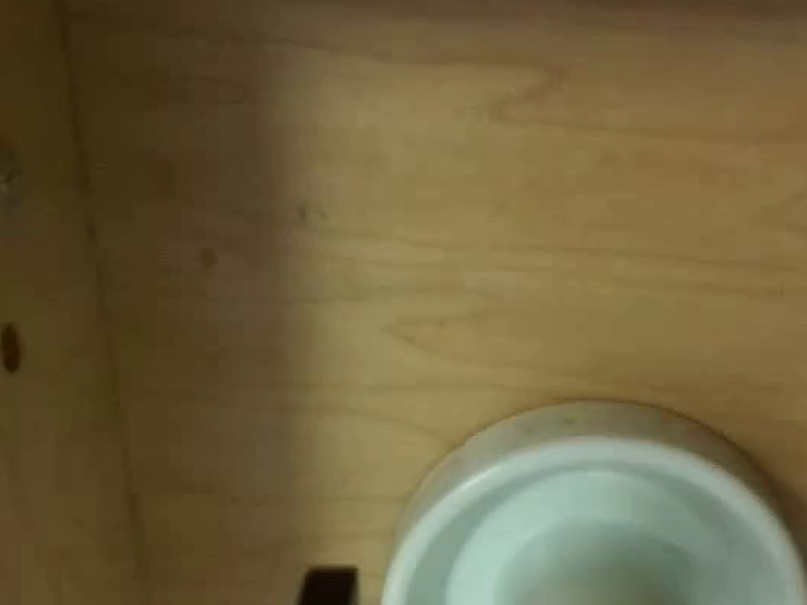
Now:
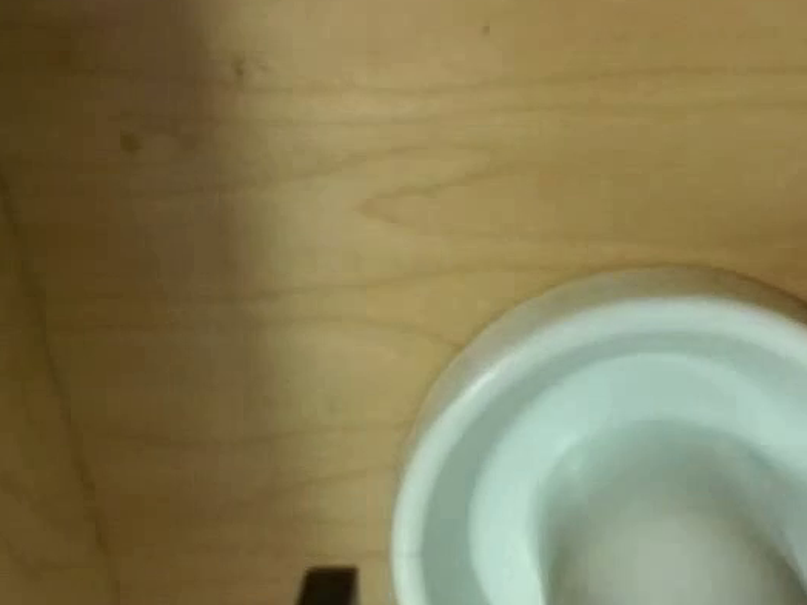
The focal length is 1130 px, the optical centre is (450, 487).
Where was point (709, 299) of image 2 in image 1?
[654, 438]
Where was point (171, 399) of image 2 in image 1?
[212, 458]
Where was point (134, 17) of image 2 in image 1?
[223, 164]
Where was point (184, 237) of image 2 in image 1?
[240, 334]
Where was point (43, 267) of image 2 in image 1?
[123, 344]
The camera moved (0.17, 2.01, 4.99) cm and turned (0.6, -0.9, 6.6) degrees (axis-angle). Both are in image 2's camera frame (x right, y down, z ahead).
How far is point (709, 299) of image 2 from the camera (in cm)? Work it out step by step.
Same point in image 1: (654, 438)
Lens distortion: small
Corrected for the turn = (654, 438) rotated by (-0.6, 0.9, -6.6) degrees = (666, 426)
Shift in y = 426 - 299 = 127 px
Pixels from centre = 426 - 487 = -61 px
Depth = (focal length * move down - pixels from centre * move ahead) / shift = (1130 * 2.01 - (-61) * 4.99) / 127 = (2271.3 - (-304.39)) / 127 = 2575.69 / 127 = 20.3 cm
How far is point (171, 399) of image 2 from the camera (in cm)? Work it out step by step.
Same point in image 1: (212, 458)
Lens distortion: small
Corrected for the turn = (212, 458) rotated by (-0.6, 0.9, -6.6) degrees = (229, 496)
Shift in y = 496 - 399 = 97 px
Pixels from centre = 496 - 487 = 9 px
Depth = (focal length * move down - pixels from centre * move ahead) / shift = (1130 * 2.01 - 9 * 4.99) / 97 = (2271.3 - 44.91) / 97 = 2226.39 / 97 = 23.0 cm
